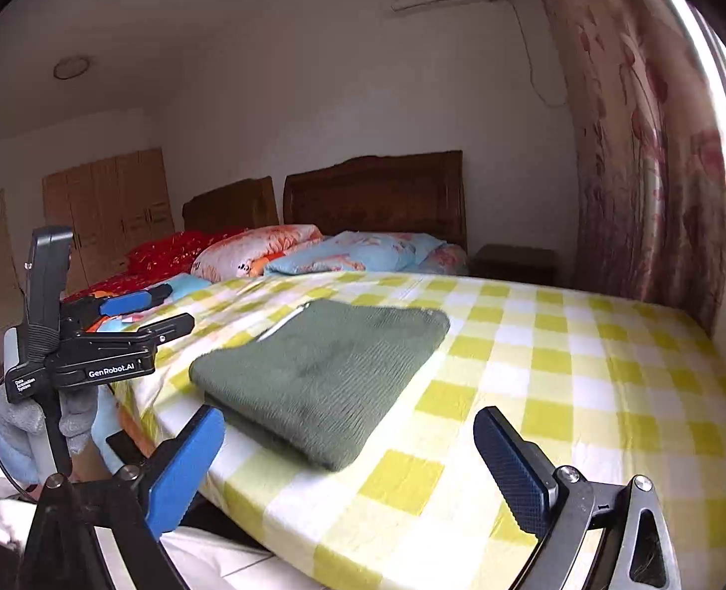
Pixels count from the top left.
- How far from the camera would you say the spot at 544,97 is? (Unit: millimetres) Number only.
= 1261
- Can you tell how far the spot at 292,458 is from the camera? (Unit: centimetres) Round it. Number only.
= 25
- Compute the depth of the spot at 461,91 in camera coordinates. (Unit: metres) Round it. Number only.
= 1.52
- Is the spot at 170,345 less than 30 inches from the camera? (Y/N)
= Y
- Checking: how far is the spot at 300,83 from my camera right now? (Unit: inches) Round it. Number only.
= 80
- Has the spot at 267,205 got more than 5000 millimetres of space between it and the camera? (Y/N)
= N
